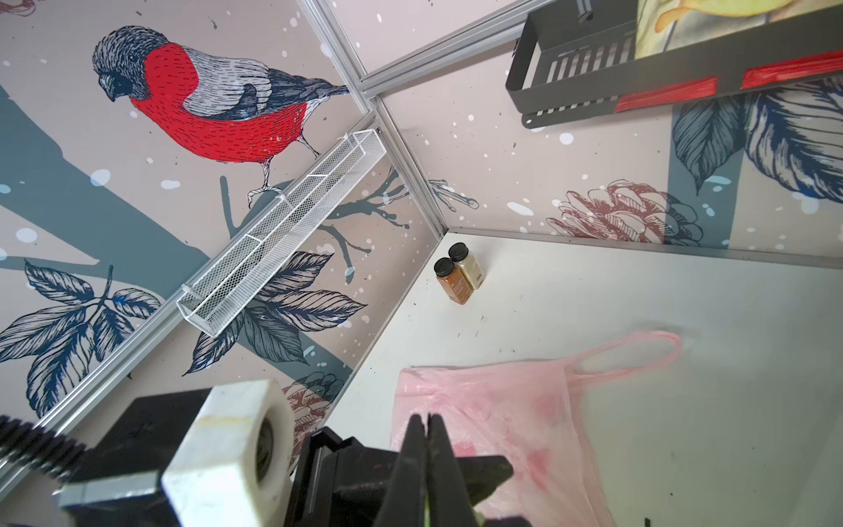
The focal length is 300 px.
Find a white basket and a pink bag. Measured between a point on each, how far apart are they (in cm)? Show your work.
White basket: pixel (217, 295), depth ≈ 48.6 cm
Pink bag: pixel (507, 407), depth ≈ 48.5 cm
Offset across the image ≈ 50.6 cm
Depth offset = 48.6 - 48.5 = 0.1 cm
Distance = sqrt(offset across the image^2 + depth offset^2) = sqrt(50.6^2 + 0.1^2) = 50.6 cm
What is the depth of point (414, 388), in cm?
56.8
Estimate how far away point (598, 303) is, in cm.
53.2
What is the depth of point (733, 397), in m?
0.374
